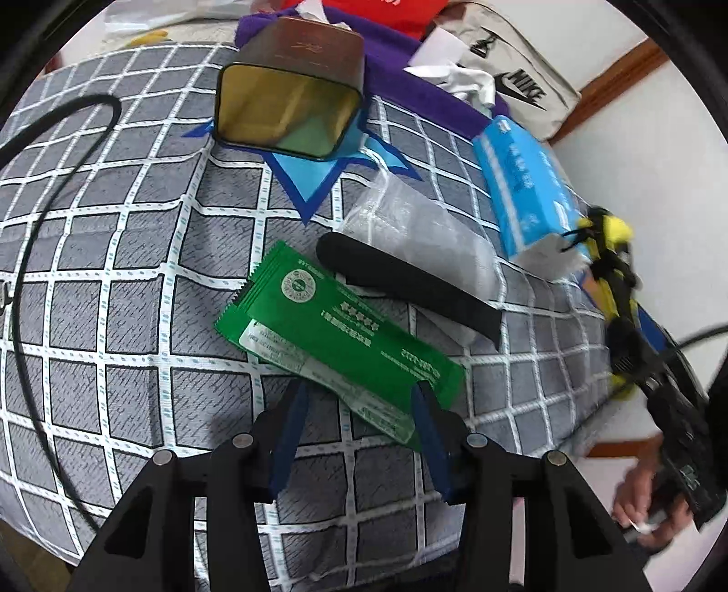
Locate a tin with one point.
[291, 95]
Locate the bedspread with one point.
[136, 254]
Please tell me the depth of the green packet at [336, 337] as seen from the camera. Answer in m. Tell me briefly.
0.131 m or so.
